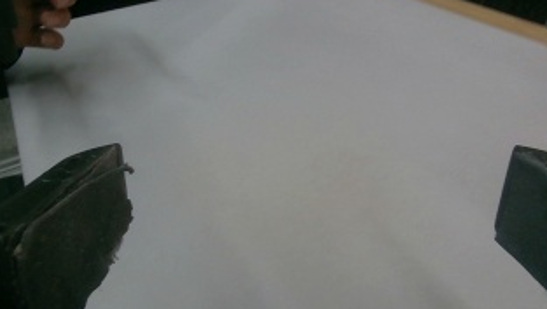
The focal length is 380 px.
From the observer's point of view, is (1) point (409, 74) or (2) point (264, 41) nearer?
(1) point (409, 74)

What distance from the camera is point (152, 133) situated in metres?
0.312

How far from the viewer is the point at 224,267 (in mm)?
219

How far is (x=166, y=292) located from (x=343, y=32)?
0.349 m

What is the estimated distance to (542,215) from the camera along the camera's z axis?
76mm

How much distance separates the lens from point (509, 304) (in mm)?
198

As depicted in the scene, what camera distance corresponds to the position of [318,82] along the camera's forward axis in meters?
0.361

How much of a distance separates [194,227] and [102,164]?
0.166 metres

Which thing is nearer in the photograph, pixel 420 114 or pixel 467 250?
pixel 467 250

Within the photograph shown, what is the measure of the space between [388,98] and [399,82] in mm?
31

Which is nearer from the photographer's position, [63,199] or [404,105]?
[63,199]

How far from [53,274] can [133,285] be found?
0.164 metres

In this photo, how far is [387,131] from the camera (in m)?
0.304

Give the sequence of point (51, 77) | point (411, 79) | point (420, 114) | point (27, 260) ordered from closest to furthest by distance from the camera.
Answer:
point (27, 260), point (420, 114), point (411, 79), point (51, 77)

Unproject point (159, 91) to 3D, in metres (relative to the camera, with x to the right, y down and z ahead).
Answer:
(-0.108, -0.060, 0.357)

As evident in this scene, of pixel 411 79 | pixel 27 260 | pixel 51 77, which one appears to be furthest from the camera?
pixel 51 77

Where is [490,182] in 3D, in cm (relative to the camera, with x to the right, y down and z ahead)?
(14.9, 1.9, 26.0)

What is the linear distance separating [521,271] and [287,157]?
0.159 m

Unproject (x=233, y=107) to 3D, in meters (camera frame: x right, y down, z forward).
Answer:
(-0.036, -0.042, 0.335)

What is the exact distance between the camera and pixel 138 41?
0.439m

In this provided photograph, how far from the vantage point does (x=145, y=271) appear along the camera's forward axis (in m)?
0.219

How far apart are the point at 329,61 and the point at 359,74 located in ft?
0.120

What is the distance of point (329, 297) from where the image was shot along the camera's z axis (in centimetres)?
20.4
